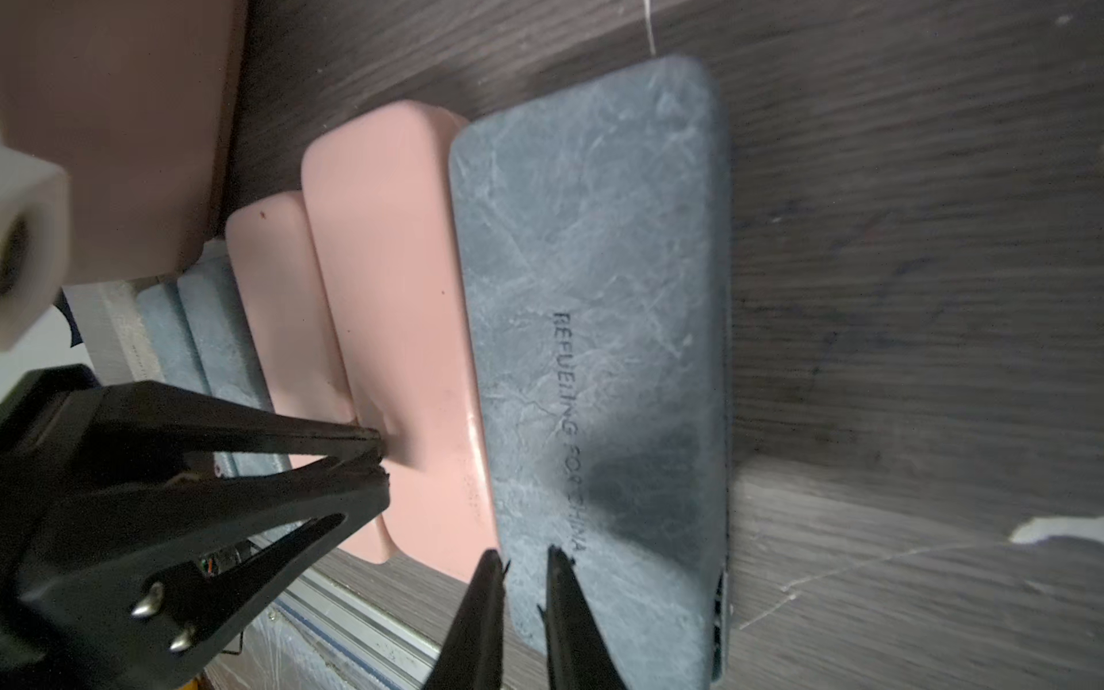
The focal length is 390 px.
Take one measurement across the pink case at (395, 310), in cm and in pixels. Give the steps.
Real span ≈ 15.9 cm
Edges: (380, 108), (415, 558)
Span in pixels = √((415 - 380)² + (558 - 108)²) = 451 px
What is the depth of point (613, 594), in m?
0.108
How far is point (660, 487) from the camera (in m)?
0.092
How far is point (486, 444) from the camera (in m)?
0.127
